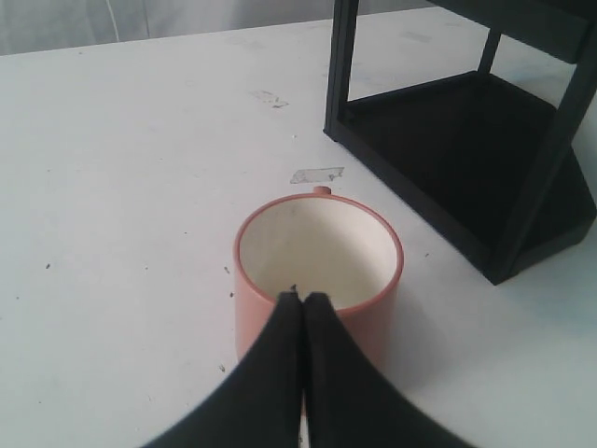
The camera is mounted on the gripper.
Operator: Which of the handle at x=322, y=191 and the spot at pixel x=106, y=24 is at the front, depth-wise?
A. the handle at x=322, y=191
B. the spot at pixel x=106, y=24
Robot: A
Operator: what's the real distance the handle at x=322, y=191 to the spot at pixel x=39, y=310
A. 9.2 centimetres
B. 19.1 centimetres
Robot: B
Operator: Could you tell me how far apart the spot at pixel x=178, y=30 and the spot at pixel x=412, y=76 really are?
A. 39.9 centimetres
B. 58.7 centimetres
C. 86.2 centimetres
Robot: A
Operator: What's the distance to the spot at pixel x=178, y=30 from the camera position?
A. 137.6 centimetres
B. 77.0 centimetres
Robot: B
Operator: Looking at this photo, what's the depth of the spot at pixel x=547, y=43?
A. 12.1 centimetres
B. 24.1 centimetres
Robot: B
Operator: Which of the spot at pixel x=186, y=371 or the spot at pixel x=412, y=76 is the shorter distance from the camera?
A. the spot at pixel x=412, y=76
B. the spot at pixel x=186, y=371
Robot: B
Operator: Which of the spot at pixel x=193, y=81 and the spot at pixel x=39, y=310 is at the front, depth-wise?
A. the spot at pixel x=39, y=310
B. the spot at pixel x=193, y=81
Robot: A
